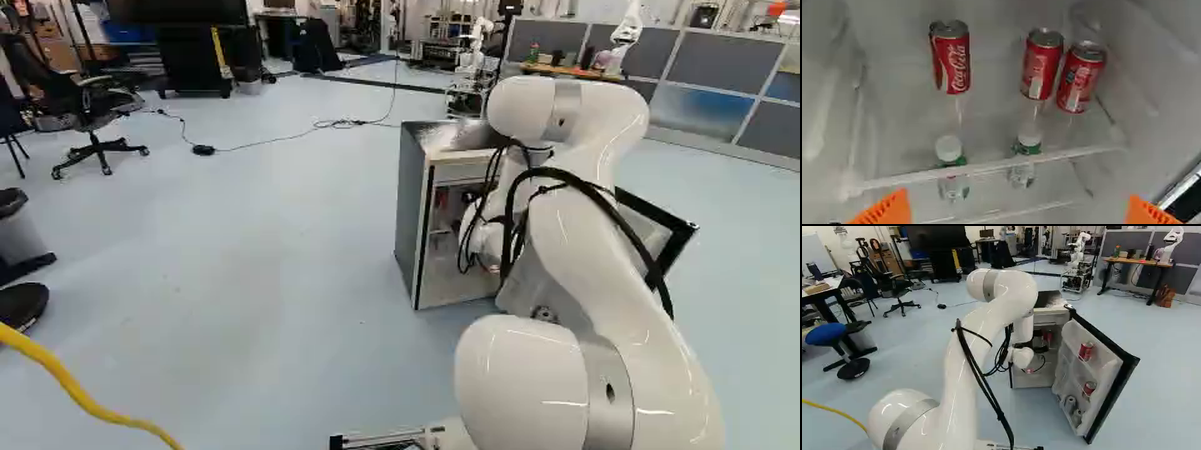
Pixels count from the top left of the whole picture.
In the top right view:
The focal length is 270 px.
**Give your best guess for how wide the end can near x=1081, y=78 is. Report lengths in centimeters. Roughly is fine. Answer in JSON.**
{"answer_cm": 5}

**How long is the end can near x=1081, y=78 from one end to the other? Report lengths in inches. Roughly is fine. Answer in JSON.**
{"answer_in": 4}

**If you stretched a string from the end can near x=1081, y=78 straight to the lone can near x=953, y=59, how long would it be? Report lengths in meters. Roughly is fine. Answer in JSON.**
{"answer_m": 0.19}

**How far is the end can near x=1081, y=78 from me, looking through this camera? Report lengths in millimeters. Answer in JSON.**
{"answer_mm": 406}

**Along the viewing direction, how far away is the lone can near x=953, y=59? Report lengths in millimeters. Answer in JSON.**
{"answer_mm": 402}

